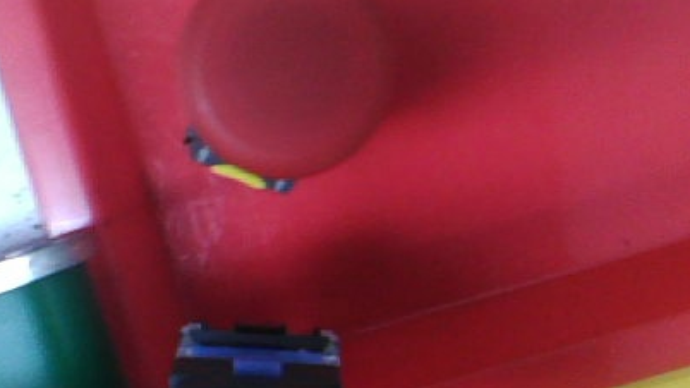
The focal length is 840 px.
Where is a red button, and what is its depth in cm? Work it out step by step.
Pixel: (285, 50)
Endpoints: (182, 80), (388, 51)
Span in pixels = √((388 - 182)² + (80 - 51)²) = 208 px
Physical span ≈ 3.7 cm
Depth = focal length · physical span / span in pixels = 840 · 3.7 / 208 = 14.9 cm
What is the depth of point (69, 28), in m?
0.200
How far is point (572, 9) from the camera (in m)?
0.223
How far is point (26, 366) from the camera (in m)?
0.161
